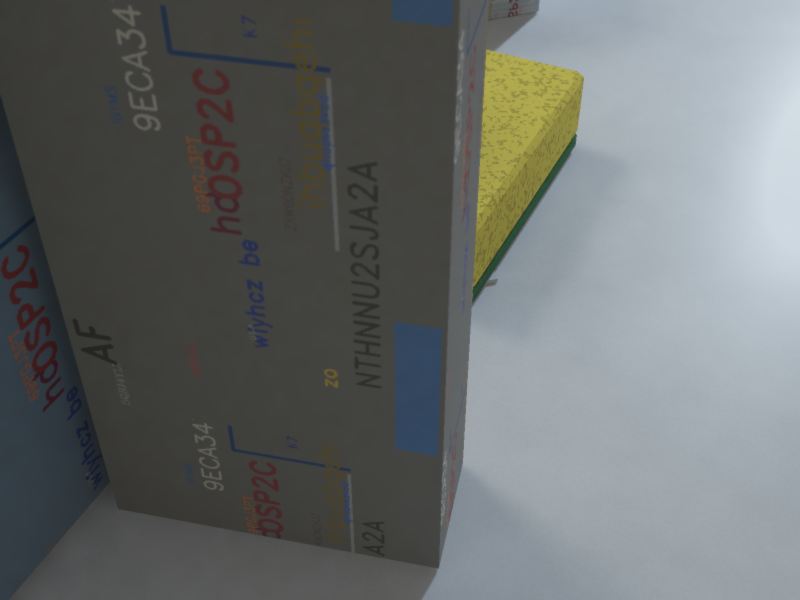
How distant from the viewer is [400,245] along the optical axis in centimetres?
22.3

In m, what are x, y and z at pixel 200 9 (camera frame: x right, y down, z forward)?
(-0.035, -0.052, 0.196)

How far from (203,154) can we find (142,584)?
5.15 inches

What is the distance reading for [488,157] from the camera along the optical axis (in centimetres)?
37.7

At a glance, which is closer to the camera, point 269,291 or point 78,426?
point 269,291

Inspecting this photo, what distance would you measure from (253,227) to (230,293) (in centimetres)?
2.1

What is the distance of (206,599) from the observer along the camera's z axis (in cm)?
28.9

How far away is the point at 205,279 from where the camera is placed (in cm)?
24.1

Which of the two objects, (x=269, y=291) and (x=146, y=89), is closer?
(x=146, y=89)

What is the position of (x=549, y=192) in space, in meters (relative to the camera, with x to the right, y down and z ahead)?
(0.057, -0.041, 0.419)

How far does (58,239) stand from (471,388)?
146 mm

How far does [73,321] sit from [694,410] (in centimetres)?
18.6

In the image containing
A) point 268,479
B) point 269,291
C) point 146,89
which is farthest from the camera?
point 268,479

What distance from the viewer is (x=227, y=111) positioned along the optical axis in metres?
0.210

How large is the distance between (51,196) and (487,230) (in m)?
0.162

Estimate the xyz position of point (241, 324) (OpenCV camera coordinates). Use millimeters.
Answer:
(-36, 5, 248)

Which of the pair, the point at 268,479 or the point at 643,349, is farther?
the point at 643,349

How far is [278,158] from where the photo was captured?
21.5 cm

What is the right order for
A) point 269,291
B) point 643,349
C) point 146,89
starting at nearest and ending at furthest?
point 146,89 → point 269,291 → point 643,349

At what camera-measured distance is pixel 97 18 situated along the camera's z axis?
0.202 meters

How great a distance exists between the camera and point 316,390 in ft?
0.845

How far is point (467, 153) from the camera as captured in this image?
0.737 ft

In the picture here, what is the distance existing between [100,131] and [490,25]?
1.072ft
